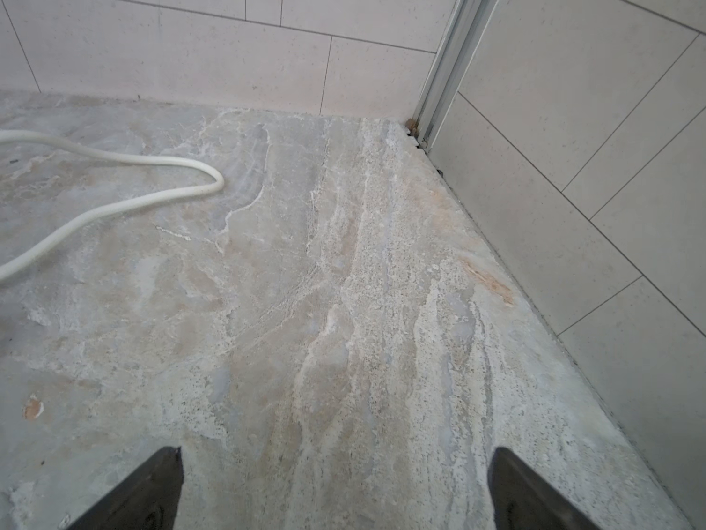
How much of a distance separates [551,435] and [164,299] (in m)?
0.271

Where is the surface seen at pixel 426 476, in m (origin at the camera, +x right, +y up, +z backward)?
(0.041, -0.111, -0.174)

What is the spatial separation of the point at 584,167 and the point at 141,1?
0.428 metres

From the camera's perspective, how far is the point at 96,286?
19.1 centimetres

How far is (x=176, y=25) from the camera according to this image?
32.2cm

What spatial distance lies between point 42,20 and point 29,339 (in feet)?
0.981

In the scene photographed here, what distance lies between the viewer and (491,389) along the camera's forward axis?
224mm

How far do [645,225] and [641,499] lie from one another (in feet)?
0.552

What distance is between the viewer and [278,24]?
13.97 inches

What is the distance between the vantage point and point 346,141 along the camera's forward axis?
0.403 meters

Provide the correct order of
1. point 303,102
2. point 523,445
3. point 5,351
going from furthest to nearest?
1. point 303,102
2. point 523,445
3. point 5,351

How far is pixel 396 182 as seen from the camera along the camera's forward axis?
36.9cm

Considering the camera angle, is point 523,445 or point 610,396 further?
point 610,396

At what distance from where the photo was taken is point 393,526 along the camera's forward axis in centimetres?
15.4

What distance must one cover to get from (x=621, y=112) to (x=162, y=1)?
0.411 metres

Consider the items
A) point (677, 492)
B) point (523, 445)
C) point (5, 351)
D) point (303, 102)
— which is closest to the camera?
point (5, 351)

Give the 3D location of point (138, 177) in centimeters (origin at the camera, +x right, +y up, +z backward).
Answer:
(-19.0, 7.1, -26.8)

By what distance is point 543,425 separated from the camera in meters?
0.218

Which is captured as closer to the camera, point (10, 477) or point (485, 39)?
point (10, 477)

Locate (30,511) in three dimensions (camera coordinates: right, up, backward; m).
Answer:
(-0.138, -0.098, -0.118)

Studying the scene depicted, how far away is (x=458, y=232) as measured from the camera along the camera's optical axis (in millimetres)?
337

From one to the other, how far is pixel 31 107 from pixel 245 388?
0.358 meters

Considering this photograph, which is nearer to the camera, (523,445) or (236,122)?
(523,445)
